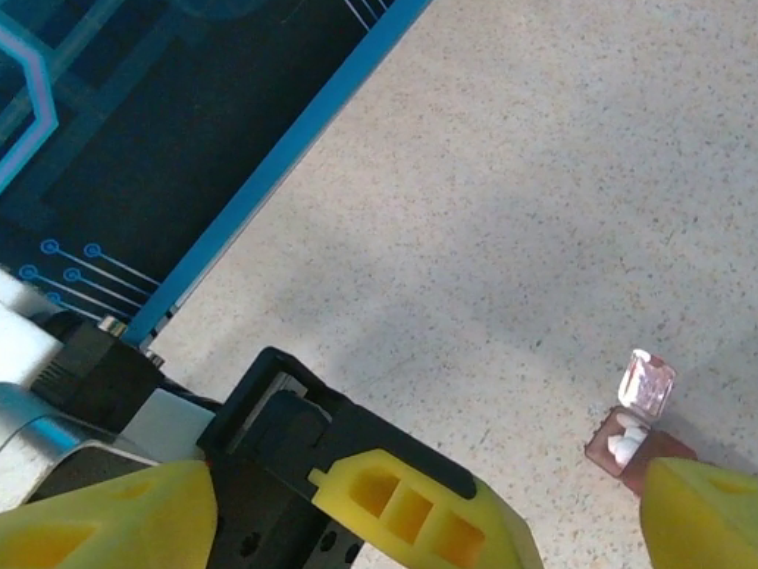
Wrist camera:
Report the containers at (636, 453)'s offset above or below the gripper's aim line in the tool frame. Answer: 6.8 inches down
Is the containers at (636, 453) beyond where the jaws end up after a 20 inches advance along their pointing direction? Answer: no
